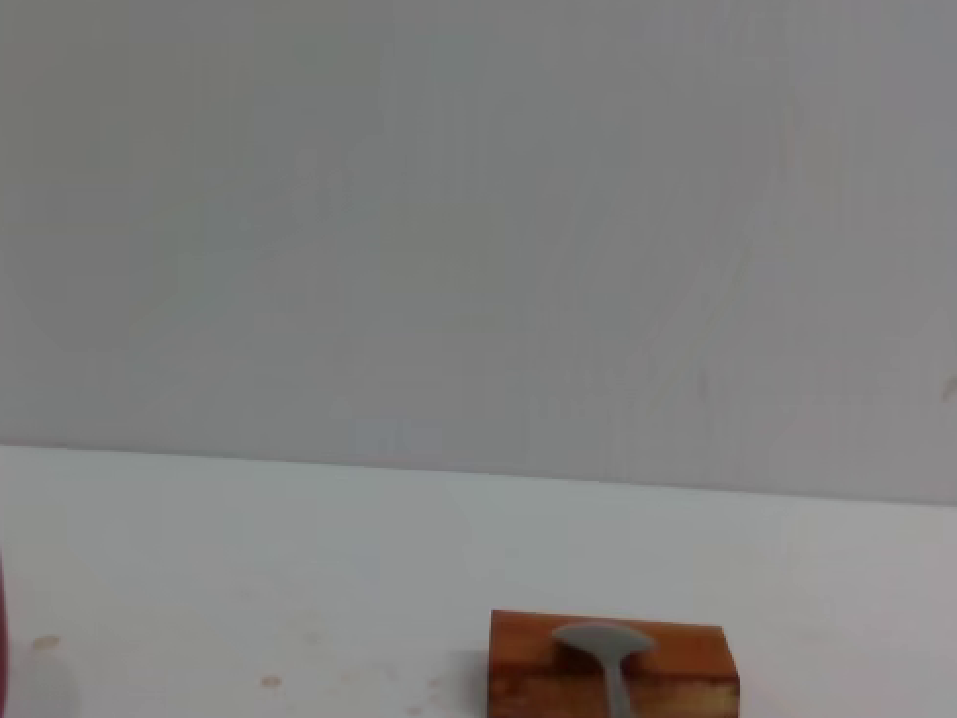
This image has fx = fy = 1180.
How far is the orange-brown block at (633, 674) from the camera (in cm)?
28.1
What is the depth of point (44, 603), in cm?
35.4
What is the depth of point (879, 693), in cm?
31.4
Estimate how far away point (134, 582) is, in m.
0.371
